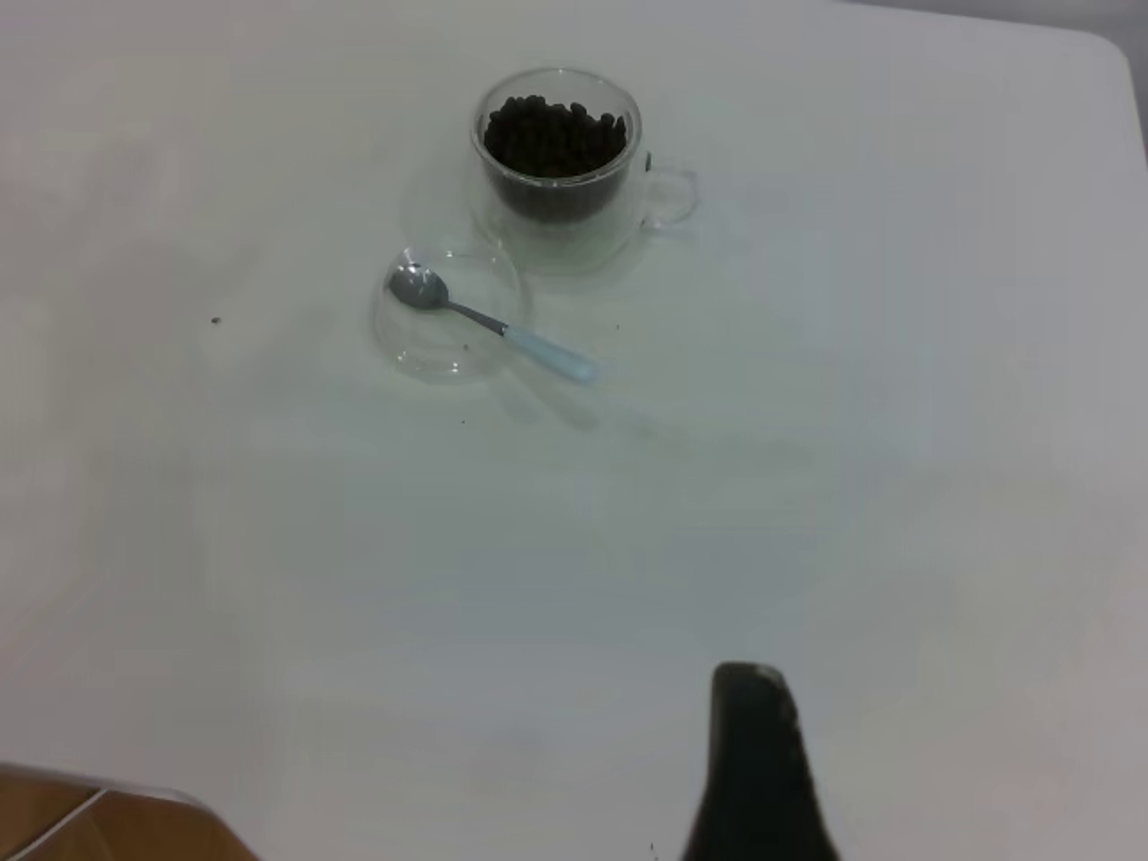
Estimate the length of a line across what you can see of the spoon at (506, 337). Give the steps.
Actual size ≈ 12.4 cm
Edge pixels: (393, 273), (587, 383)
Size in the image = sqrt((587 - 393)^2 + (383 - 273)^2) = 223 px
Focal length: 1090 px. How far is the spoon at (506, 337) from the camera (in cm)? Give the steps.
Depth = focal length * actual size / size in the image = 1090 * 12.4 / 223 = 60.6 cm
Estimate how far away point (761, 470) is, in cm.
53.7
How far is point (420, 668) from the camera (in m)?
0.480
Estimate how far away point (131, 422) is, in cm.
54.6
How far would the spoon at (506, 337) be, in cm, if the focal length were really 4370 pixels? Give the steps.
Depth = focal length * actual size / size in the image = 4370 * 12.4 / 223 = 243.0 cm
